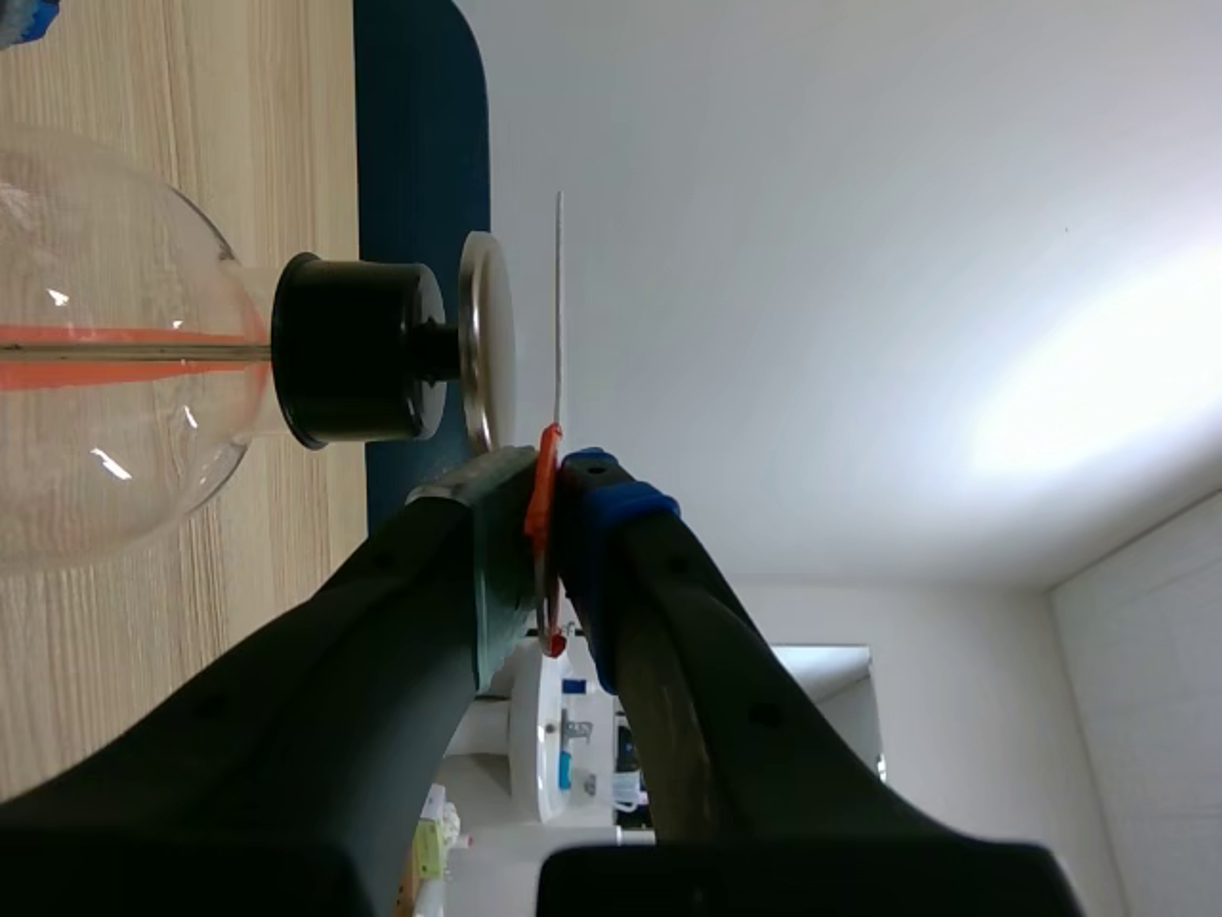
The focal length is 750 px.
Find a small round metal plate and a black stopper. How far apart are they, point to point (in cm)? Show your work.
Small round metal plate: at (485, 306), depth: about 13.3 cm
Black stopper: at (363, 344), depth: about 13.7 cm
Offset in the image plane: about 2.4 cm
Depth offset = 13.7 - 13.3 = 0.4 cm
Distance = sqrt(offset in the image plane^2 + depth offset^2) = sqrt(2.4^2 + 0.4^2) = 2.4 cm
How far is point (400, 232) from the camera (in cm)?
55.3
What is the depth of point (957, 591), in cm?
260.8
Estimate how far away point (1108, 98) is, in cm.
96.2
